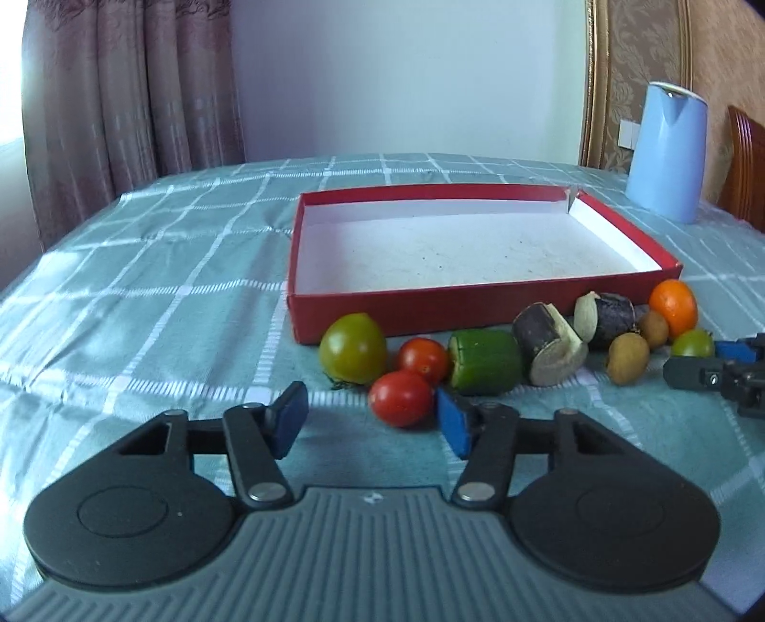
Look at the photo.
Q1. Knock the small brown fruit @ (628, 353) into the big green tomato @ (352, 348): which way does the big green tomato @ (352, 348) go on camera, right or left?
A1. Left

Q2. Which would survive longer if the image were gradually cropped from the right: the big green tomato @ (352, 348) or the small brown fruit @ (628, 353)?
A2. The big green tomato

